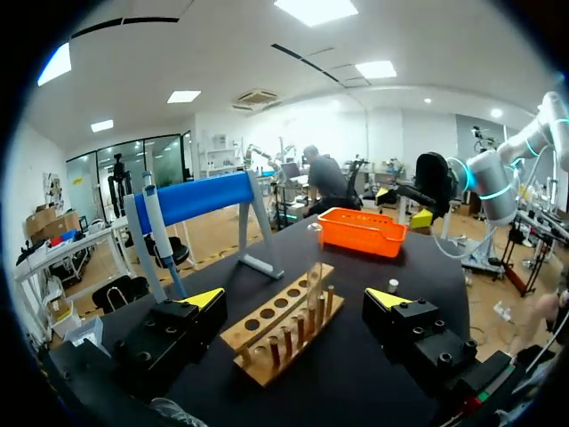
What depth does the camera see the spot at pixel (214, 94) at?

2.97 meters

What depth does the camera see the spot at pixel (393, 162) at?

3.51 meters

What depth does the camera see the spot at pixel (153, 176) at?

4.29 meters

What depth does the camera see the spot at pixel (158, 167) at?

4.37 meters

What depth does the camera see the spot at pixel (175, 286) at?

0.42 meters

